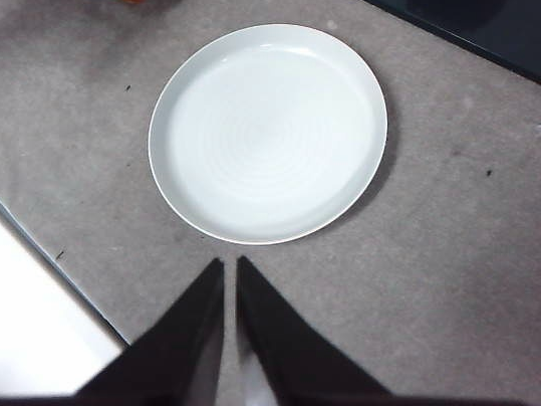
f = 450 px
The camera is separated from the plate by 362 mm.
The true width of the plate is 186 mm.
